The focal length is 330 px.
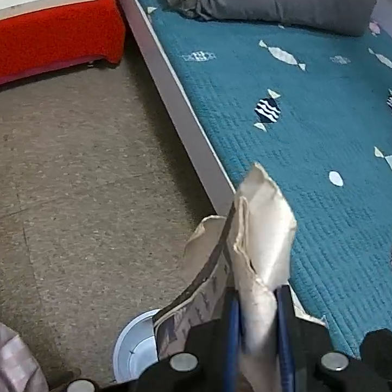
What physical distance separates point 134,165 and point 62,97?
18.45 inches

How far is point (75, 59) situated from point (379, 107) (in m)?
1.191

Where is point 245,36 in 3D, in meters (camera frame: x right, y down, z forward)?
(0.143, -0.525, 1.000)

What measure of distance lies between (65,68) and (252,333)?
1544mm

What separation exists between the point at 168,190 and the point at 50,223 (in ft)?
1.374

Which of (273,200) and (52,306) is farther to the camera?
(52,306)

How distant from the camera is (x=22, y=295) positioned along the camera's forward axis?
876 mm

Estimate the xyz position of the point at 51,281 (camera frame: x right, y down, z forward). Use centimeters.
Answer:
(-44.3, 24.6, 91.9)

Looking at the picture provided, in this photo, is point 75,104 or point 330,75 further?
point 75,104

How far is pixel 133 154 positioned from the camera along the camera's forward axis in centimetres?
120.0

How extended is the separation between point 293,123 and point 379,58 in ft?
2.454

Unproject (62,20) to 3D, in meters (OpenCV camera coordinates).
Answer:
(-0.528, -0.655, 1.068)

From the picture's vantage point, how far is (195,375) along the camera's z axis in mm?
72

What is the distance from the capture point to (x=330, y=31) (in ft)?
3.851

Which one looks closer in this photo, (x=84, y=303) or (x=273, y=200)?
(x=273, y=200)

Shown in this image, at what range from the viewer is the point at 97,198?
3.568ft

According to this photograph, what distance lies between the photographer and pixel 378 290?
0.611m

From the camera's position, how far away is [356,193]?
74.1cm

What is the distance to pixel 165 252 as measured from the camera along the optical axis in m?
1.034

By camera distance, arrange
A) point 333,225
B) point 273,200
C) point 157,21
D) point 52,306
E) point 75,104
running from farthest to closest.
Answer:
point 75,104 > point 157,21 > point 52,306 > point 333,225 > point 273,200

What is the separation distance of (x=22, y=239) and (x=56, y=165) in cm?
29.2

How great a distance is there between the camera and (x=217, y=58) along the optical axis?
0.905 m

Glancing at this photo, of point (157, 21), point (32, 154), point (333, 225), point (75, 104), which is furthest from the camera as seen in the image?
point (75, 104)
